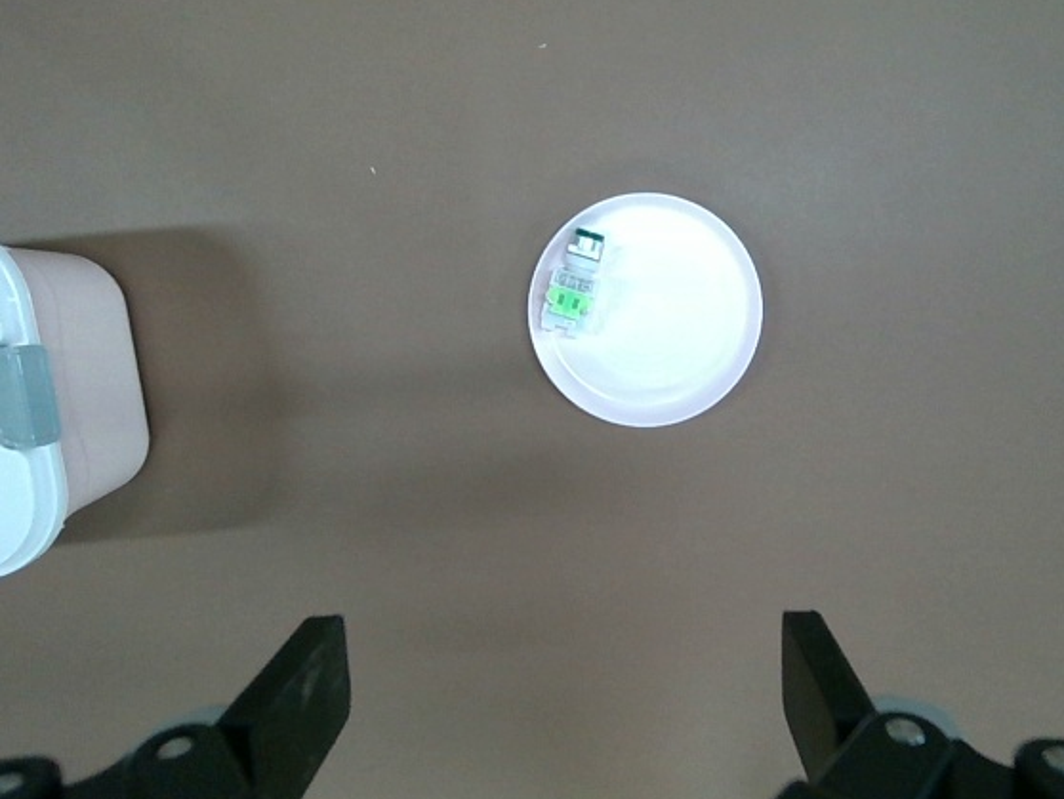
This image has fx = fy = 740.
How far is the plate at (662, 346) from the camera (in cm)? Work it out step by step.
Real span ≈ 18.6 cm
Edge pixels: (645, 193), (645, 426)
Apparent span = 426 − 193 = 233 px
Distance from the camera = focal length × real span / apparent span = 740 × 18.6 / 233 = 59.1 cm
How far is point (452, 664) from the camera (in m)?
0.642
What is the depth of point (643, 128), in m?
0.583
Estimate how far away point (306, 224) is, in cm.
59.9
